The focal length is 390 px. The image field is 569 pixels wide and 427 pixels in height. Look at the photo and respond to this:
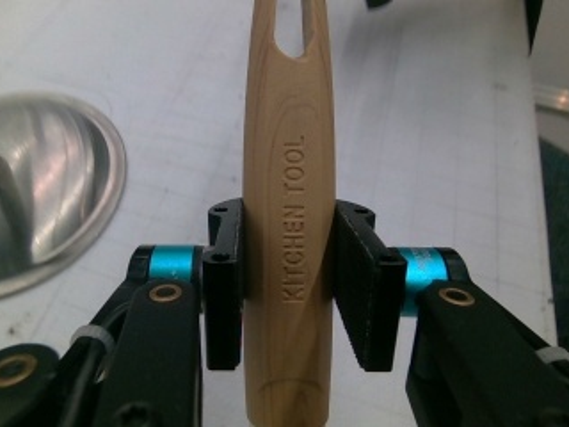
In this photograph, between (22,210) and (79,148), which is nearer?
(22,210)

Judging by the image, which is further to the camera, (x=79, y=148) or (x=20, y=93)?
(x=20, y=93)

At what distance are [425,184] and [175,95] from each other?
0.18m

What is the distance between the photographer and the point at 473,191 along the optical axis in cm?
24.7

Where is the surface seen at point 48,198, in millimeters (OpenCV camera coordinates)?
(-135, -9, 209)

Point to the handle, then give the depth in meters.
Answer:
[288,221], 0.084 meters

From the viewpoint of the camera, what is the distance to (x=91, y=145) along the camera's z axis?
23.2 cm

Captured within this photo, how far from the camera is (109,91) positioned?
0.863ft

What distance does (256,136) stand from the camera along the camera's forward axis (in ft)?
0.29

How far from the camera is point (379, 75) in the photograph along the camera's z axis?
0.29m

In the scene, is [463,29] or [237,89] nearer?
[237,89]

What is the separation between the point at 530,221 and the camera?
239mm

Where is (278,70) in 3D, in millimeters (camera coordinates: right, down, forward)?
(-2, -33, 90)

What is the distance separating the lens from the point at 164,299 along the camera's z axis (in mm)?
64

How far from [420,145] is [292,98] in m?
0.19

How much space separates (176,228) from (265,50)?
0.14m

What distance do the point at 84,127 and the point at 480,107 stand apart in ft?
0.89

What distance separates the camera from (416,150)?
259 mm
